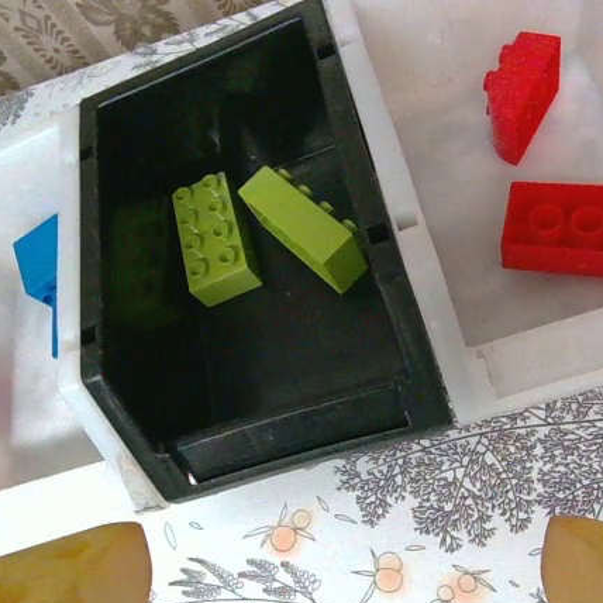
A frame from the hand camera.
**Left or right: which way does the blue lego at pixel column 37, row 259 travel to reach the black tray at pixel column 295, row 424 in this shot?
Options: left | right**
right

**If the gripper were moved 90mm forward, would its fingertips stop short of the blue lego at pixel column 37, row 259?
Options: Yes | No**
Yes

